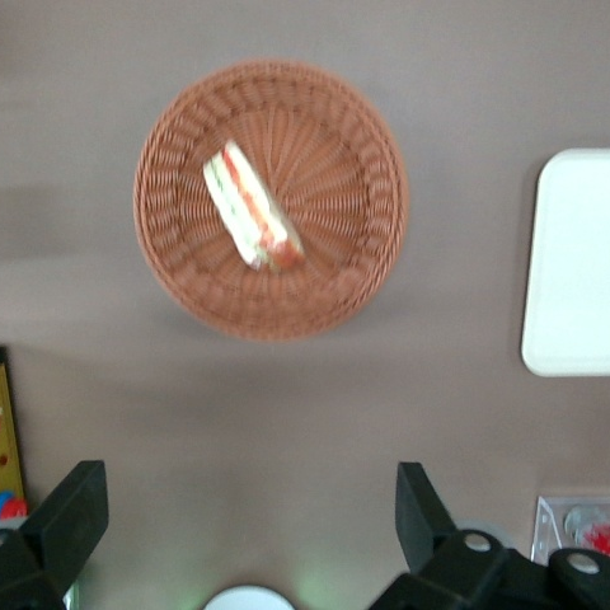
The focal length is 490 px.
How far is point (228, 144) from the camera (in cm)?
54.7
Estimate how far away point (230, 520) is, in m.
0.66
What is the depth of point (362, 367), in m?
0.62
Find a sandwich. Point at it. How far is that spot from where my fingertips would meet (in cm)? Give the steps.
Where the fingertips would meet: pixel (255, 469), depth ≈ 16.3 cm
Sandwich: pixel (249, 205), depth ≈ 51.4 cm
Ahead = object depth - fingertip depth = 51.4 - 16.3 = 35.1 cm
Right of the fingertips ≈ -3.2 cm
Down from the fingertips ≈ -16.3 cm
Straight-line distance = √(ahead² + right² + down²) = √(35.1² + (-3.2)² + (-16.3)²) = 38.8 cm
